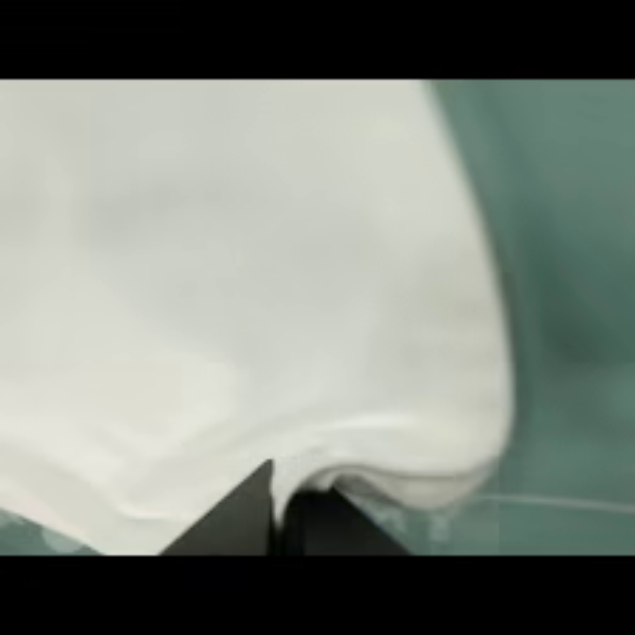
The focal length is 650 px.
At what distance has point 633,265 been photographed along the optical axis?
0.146 metres

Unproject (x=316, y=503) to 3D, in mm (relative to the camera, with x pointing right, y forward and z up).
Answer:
(10, 159, -37)

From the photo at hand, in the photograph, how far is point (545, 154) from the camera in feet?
0.470

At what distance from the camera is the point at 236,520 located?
14.8 centimetres

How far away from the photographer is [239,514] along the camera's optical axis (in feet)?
0.494

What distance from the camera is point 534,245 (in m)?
0.157

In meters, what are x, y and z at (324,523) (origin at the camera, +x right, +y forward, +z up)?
(0.011, 0.148, -0.039)

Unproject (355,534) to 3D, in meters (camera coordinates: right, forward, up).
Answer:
(0.017, 0.141, -0.039)

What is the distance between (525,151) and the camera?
14.5cm

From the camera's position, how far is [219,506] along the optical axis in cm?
15.6

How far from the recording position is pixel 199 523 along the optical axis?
146mm

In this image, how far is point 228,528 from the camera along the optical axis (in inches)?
5.61
